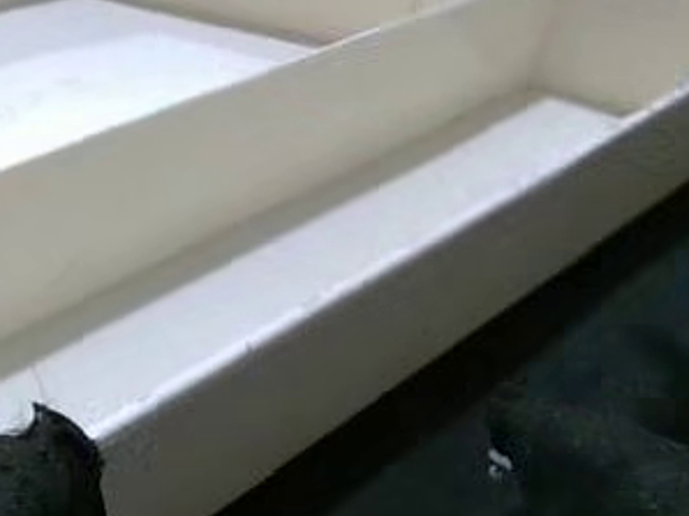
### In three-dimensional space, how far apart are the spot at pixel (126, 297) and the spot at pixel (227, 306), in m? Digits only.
0.020

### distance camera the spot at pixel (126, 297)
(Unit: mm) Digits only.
165

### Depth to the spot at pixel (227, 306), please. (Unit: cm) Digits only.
17.4

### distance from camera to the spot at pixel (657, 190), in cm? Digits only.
22.3

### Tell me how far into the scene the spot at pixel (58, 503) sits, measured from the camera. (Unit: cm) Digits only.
8.2

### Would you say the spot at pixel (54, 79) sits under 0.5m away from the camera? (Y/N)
Y

